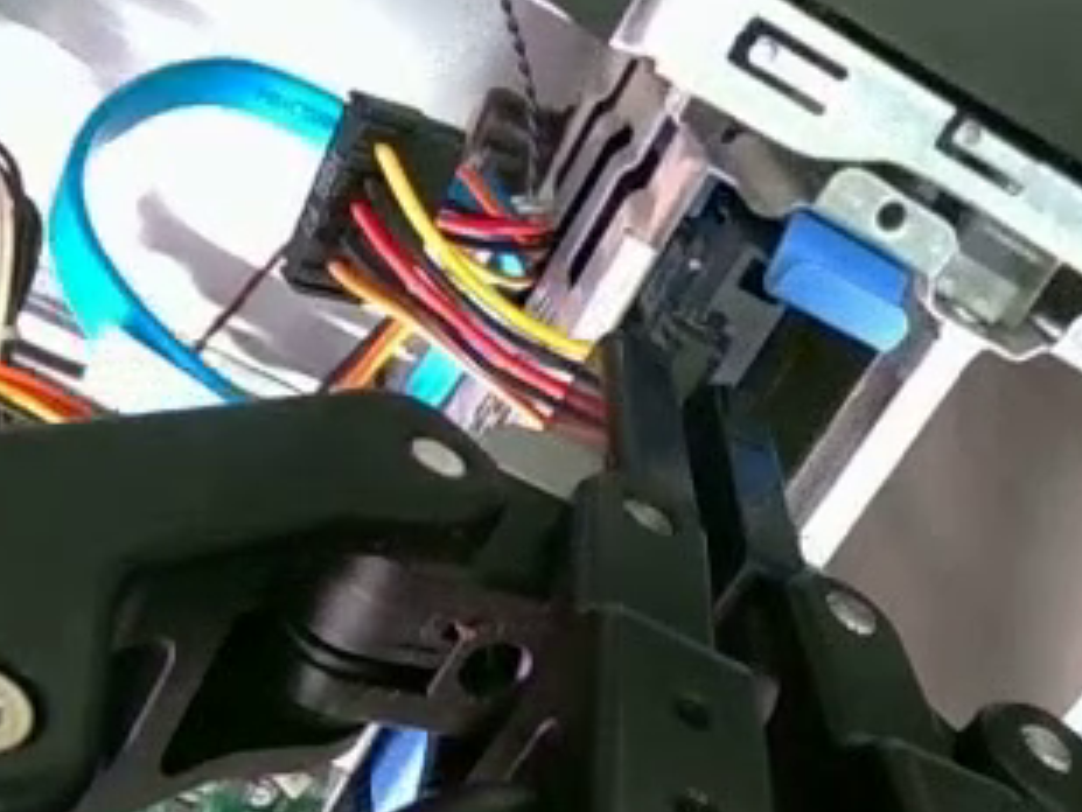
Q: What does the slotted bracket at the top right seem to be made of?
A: It seems to be made of shiny silver metal.
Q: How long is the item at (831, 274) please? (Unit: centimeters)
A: around 1.7 cm
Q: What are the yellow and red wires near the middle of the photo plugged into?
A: They run into a black connector, next to the end of the blue cable.
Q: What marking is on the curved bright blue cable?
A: It has a faint line of printed lettering near the end by the black connector.
